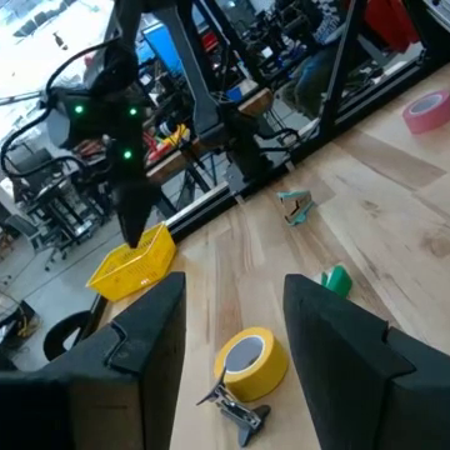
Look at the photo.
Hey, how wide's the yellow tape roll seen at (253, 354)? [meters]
0.056 meters

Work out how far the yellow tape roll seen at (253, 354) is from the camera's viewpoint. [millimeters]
350 millimeters

